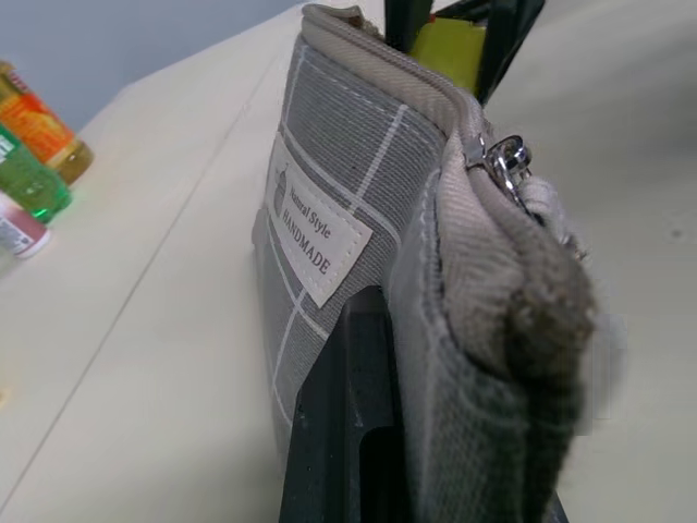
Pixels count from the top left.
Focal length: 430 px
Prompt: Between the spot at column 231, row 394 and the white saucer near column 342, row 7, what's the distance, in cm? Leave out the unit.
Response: White saucer not visible.

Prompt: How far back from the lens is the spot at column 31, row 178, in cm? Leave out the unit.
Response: 43.1

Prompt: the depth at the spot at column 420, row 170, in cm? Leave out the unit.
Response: 9.1

